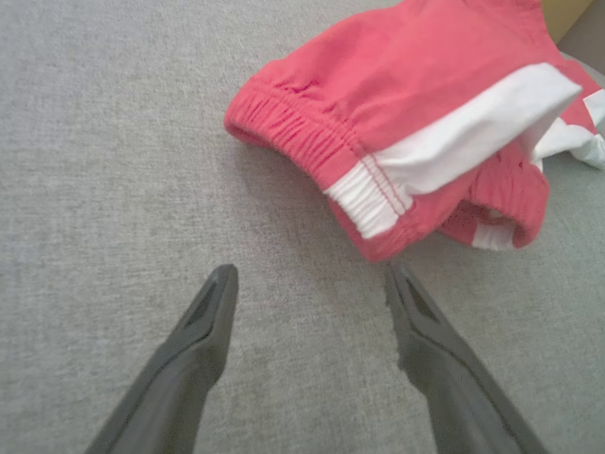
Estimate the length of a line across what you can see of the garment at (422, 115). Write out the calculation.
Actual size ≈ 11.5 cm
Edges: (348, 18), (522, 247)
Size in pixels = √((522 - 348)² + (247 - 18)²) = 288 px
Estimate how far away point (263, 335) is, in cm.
12.2
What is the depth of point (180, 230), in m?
0.129
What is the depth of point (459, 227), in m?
0.157
